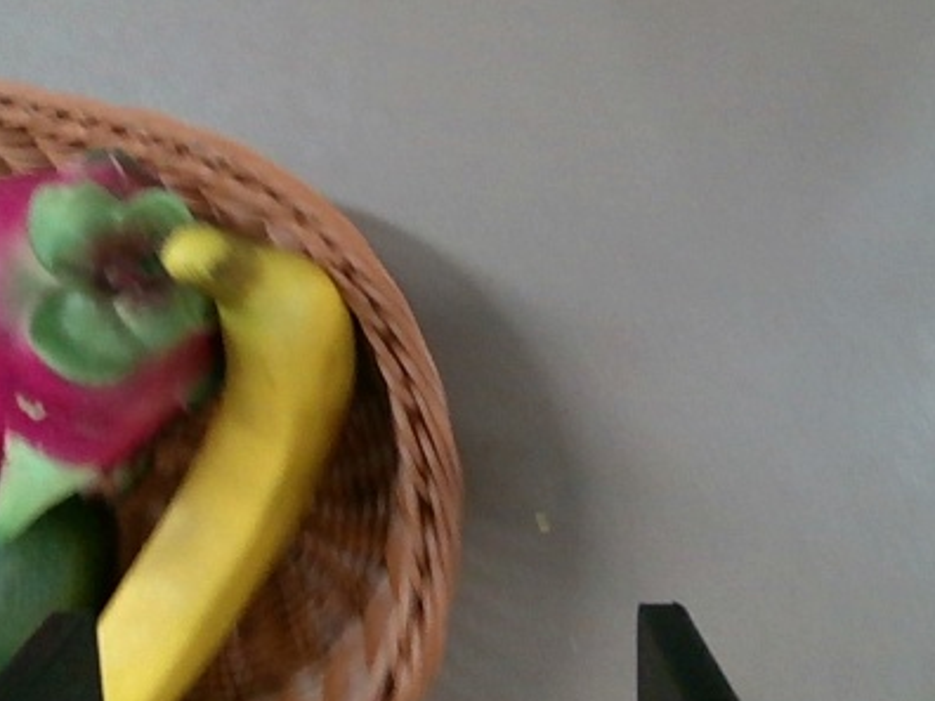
Question: How distant is the banana seen at (x=227, y=522) from the gripper fingertips?
Answer: 134 millimeters from the fingertips.

Question: What's the horizontal offset of the basket seen at (x=308, y=699) from the tool tip in this view?
Answer: It comes to 26 millimeters to the left.

Question: What's the vertical misalignment between the gripper heading and the basket seen at (x=308, y=699), seen in the wrist cam?
Answer: Just 76 millimeters down.

Question: How far must you still advance to be level with the basket seen at (x=308, y=699)?
Answer: Around 108 millimeters to go.

